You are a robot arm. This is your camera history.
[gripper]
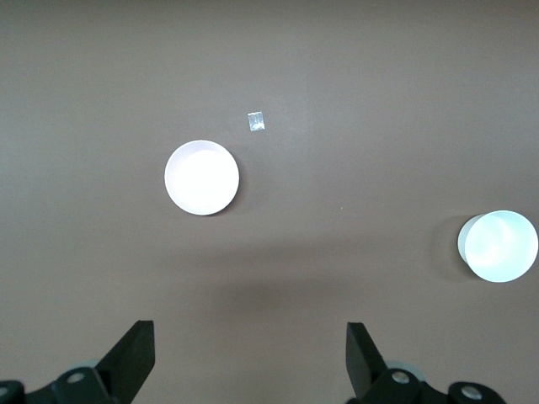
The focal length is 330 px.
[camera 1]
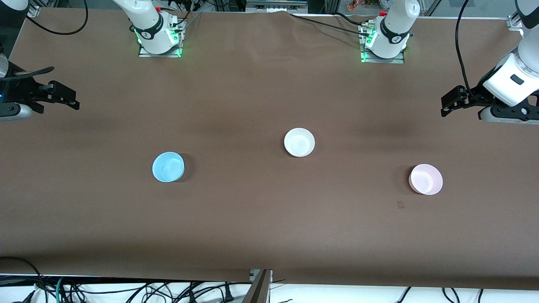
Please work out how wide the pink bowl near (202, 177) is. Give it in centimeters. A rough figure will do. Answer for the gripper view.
12
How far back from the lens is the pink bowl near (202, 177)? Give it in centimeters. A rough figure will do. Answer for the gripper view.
56
